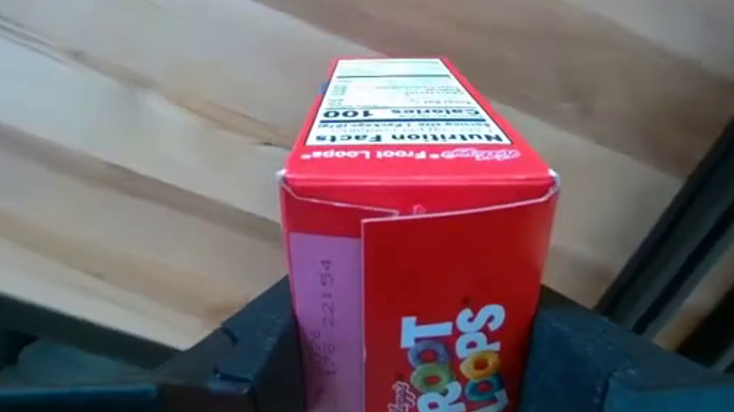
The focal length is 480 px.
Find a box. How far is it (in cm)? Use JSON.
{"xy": [420, 187], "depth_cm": 6.8}
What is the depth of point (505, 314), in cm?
7.7
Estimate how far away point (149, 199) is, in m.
0.221
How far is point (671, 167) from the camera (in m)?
0.203
